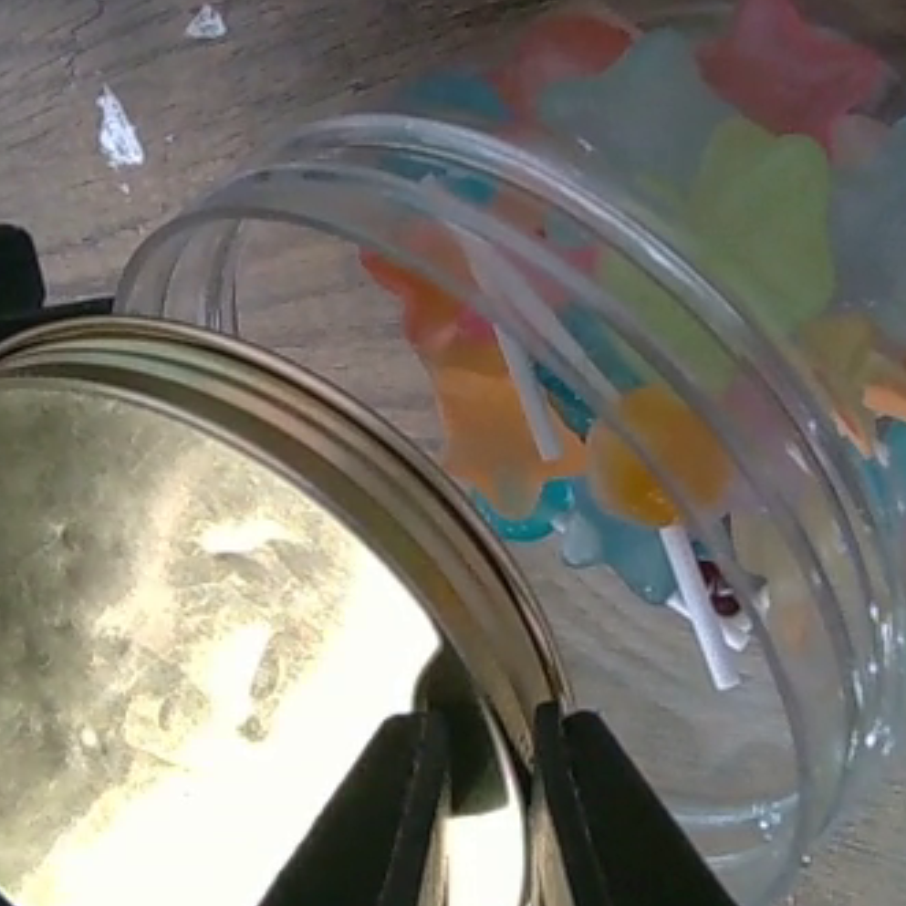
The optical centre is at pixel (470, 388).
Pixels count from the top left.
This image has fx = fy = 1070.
hey, could you tell me where the jar is compared to the gripper's fingertips? i'd like x, y, z in centimetres, with the camera's axes being x right, y down, z forward. [1.7, -4.4, -0.7]
where is the gold lid relative to the camera? answer as x, y, z in centimetres, using x right, y down, z forward. [-3.0, 1.8, 10.2]
